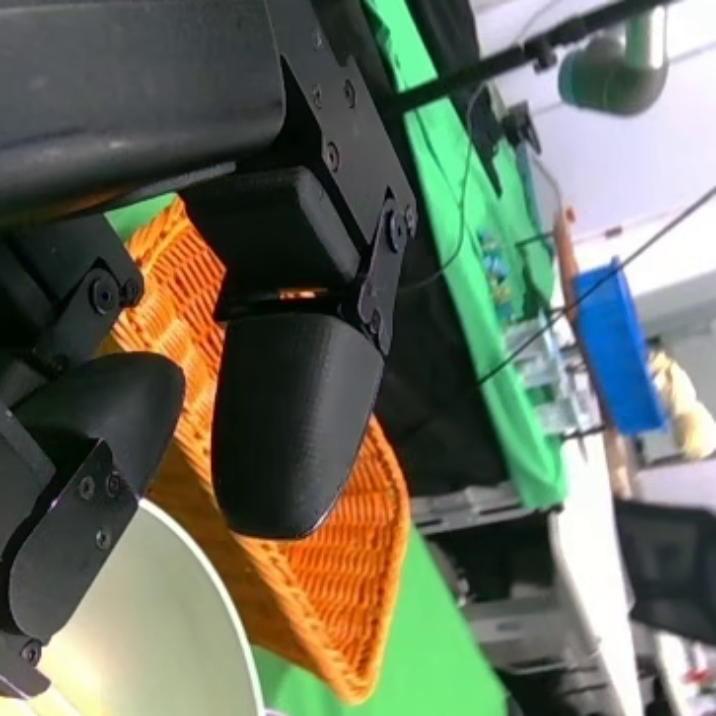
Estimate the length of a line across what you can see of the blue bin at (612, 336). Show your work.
Physical size: about 8.4 cm
Opposite edges: (586, 358), (643, 343)
Size in pixels = sqrt((643 - 586)^2 + (358 - 343)^2) = 59 px
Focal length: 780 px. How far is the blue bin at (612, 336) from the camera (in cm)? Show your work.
Distance = focal length * physical size / size in pixels = 780 * 8.4 / 59 = 111.1 cm
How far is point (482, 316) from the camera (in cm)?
104.6
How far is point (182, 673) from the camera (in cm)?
35.0
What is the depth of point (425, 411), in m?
1.14
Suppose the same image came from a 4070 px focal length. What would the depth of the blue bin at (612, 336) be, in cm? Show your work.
Distance = focal length * physical size / size in pixels = 4070 * 8.4 / 59 = 579.5 cm
